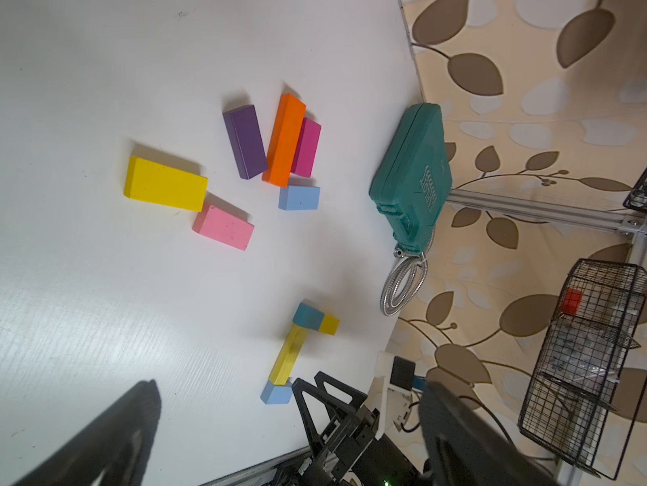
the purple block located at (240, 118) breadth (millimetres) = 30
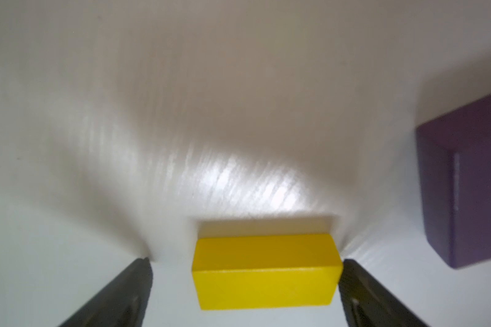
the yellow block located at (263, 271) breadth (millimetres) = 30
